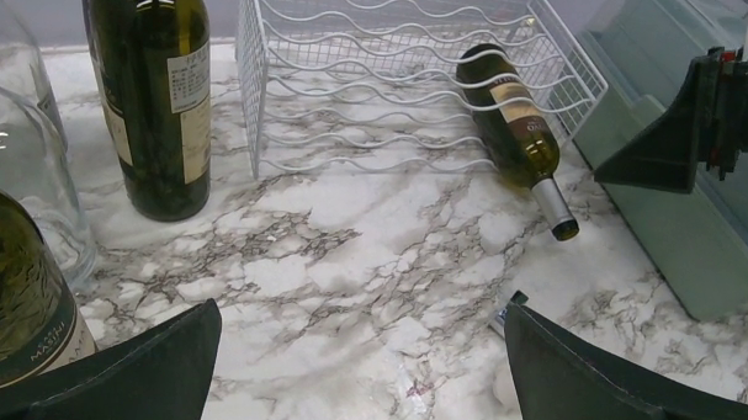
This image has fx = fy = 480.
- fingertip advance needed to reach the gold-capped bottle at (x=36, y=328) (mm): 35
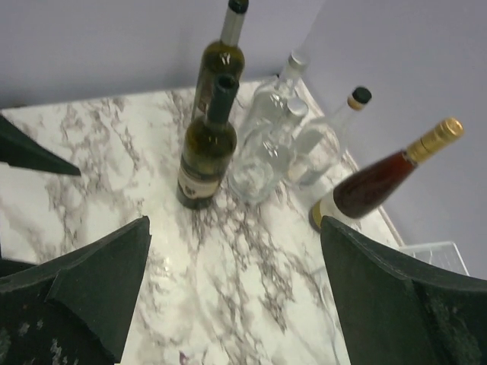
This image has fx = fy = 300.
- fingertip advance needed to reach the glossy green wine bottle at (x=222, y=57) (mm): 381
